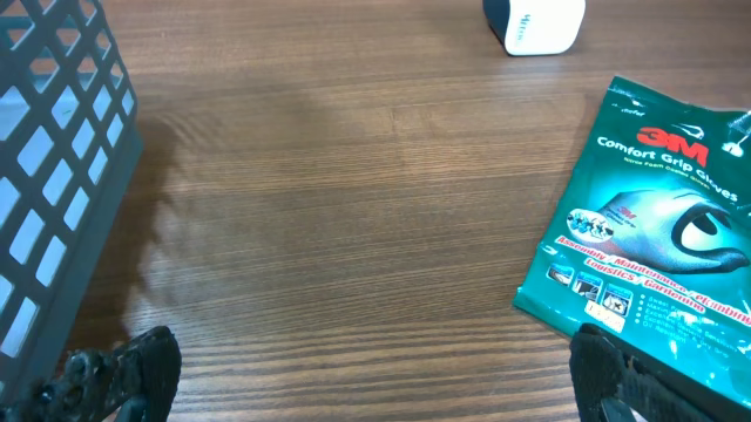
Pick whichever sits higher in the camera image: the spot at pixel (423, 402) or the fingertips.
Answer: the fingertips
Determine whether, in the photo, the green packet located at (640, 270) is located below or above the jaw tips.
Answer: above
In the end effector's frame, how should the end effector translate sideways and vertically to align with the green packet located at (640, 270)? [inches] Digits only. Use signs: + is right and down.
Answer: [6.9, 2.8]
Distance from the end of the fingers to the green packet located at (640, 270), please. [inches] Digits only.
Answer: 9.2
